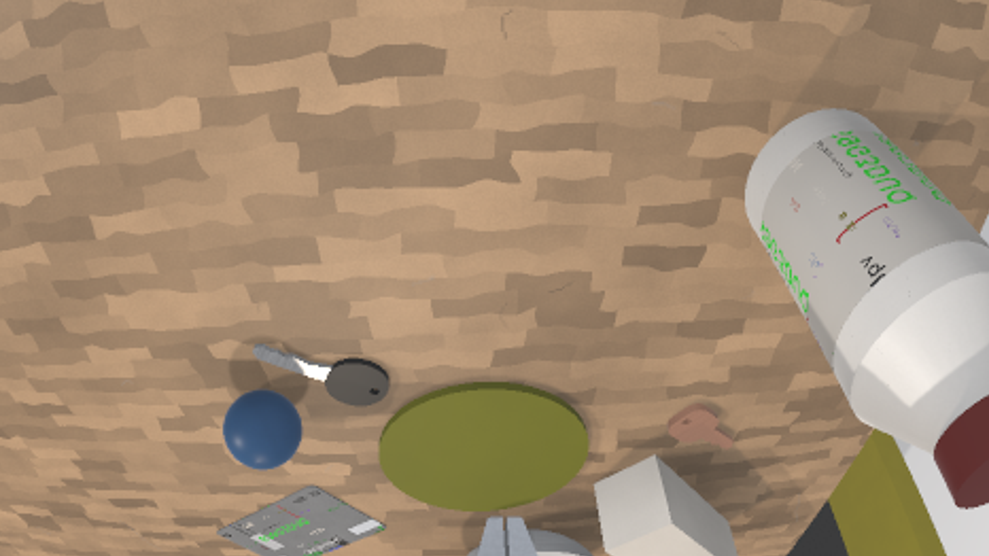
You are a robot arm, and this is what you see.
The block @ (x=667, y=529) closer than 300 mm to the fingertips? (yes/no)
Answer: Yes
how far the bottle @ (x=903, y=300) from gripper fingers
Answer in a sentence.
Answer: The gap between the jaw tips and the bottle @ (x=903, y=300) is about 103 mm.
What lateral offset separates the card @ (x=302, y=527) from the gripper's fingertips? Answer in a sentence.
Answer: Compared with the fingertips, the card @ (x=302, y=527) sits off to the side by 91 mm to the left.
How far does the TCP still need to travel forward to reach the level of the key @ (x=336, y=376)? Answer in a sentence.
Answer: Looking down the gripper's axis, the fingertips are behind the key @ (x=336, y=376) by 101 mm.
